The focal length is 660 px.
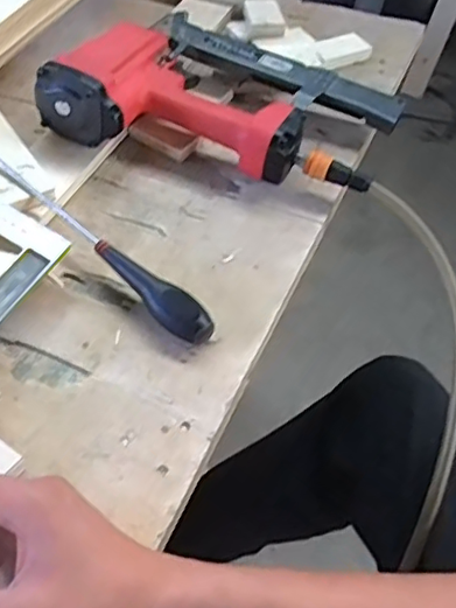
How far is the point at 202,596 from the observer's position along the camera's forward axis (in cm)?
36.5

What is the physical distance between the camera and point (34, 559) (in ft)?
1.184

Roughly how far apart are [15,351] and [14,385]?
0.104 feet

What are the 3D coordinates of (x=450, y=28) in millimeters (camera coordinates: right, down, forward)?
(662, -818, 1938)

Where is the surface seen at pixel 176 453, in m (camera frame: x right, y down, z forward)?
(-0.037, 0.105, 0.476)

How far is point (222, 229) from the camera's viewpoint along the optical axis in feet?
2.038

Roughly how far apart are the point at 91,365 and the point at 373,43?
1.943ft

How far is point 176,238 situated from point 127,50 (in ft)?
0.746

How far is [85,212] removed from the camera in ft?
2.064

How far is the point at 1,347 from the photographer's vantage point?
1.733ft

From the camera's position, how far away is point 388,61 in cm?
82.6

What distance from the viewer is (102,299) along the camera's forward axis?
0.563 metres

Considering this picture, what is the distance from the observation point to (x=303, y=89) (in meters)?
0.702

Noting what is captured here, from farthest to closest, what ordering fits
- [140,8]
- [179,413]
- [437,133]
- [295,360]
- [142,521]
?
1. [437,133]
2. [295,360]
3. [140,8]
4. [179,413]
5. [142,521]

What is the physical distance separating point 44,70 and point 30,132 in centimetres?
8.4

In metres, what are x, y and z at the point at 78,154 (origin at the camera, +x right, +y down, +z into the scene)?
(-0.155, -0.155, 0.668)

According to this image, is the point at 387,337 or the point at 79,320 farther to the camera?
the point at 387,337

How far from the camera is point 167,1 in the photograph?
93.1cm

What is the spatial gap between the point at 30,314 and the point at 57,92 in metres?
0.233

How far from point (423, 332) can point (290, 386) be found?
0.990ft

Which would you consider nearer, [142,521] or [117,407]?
[142,521]

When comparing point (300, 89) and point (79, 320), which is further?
point (300, 89)

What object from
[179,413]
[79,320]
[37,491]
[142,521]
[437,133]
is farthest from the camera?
[437,133]
